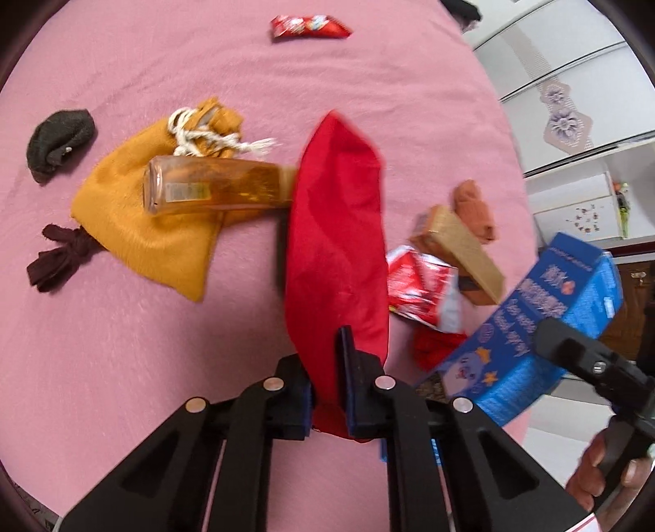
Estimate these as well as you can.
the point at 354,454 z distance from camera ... 19.2 cm
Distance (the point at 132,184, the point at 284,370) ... 15.8 cm
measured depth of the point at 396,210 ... 23.5 cm
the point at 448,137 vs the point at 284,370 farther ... the point at 448,137
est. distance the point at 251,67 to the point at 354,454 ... 40.8 cm
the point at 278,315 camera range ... 18.7 cm
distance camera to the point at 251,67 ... 20.0 cm
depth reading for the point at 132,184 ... 12.9 cm
